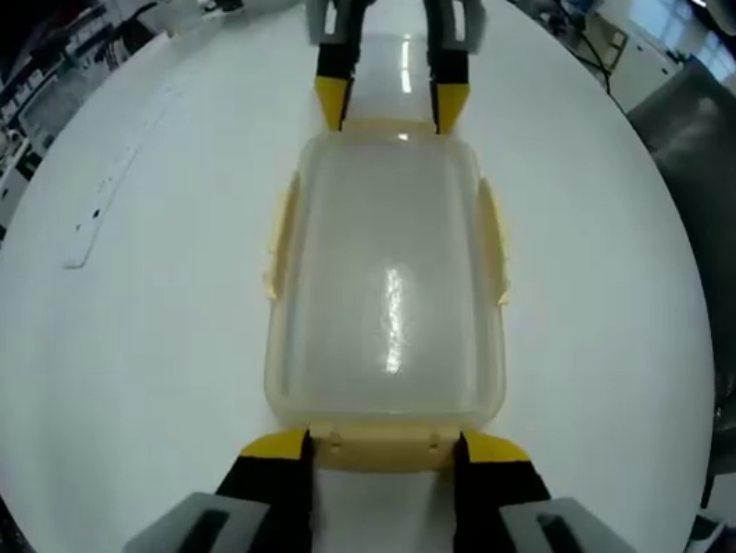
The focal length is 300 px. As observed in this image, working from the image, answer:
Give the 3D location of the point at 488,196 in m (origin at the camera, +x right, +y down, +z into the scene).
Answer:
(0.062, -0.043, 0.140)

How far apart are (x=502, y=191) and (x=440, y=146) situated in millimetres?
49

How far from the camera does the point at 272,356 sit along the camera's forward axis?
0.118 meters

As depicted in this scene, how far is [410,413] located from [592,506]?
13.5cm

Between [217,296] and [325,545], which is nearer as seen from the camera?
[325,545]

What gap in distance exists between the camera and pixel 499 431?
0.115m

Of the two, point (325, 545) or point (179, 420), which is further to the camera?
point (179, 420)

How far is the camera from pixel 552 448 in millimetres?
108

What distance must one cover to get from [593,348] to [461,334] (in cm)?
9.1

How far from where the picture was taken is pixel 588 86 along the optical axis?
24.6 centimetres

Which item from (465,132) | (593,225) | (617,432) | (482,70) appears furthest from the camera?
(482,70)

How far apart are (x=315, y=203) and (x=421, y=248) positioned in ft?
0.191

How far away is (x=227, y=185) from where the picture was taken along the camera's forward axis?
0.589 ft

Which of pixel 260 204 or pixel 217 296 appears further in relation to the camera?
pixel 260 204

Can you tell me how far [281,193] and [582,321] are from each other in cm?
19.6

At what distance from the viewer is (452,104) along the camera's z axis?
15.0 cm

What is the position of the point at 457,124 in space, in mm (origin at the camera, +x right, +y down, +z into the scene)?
(66, -118, 195)

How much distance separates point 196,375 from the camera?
0.131m

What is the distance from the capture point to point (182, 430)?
12.0cm

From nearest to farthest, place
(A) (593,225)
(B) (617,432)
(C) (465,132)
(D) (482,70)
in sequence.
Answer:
1. (B) (617,432)
2. (A) (593,225)
3. (C) (465,132)
4. (D) (482,70)

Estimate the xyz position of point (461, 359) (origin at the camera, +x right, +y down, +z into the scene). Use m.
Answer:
(0.038, 0.034, 0.112)

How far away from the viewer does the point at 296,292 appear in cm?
12.6

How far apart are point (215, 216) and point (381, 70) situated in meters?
0.204
